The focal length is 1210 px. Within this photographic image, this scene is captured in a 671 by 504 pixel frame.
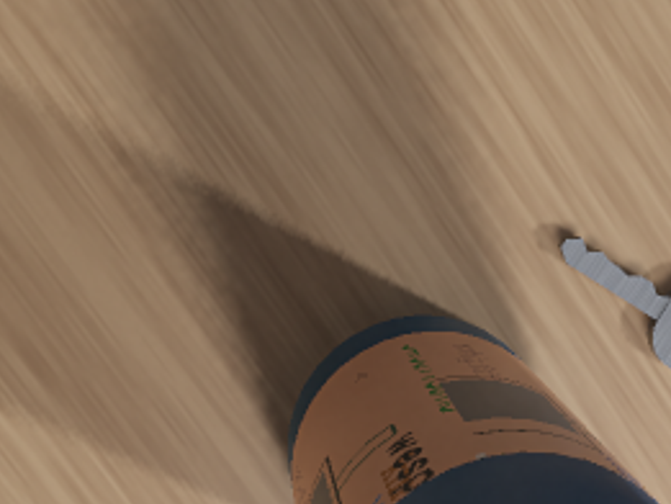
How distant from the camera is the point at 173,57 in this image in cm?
25.3

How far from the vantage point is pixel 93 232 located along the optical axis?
10.13 inches

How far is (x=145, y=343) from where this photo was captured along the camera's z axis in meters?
0.26

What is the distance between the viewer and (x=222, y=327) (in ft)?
0.87

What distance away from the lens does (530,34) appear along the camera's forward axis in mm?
259

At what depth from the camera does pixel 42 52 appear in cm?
25.0

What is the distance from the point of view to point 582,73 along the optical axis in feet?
0.86

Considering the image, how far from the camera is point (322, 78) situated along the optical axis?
0.26 meters
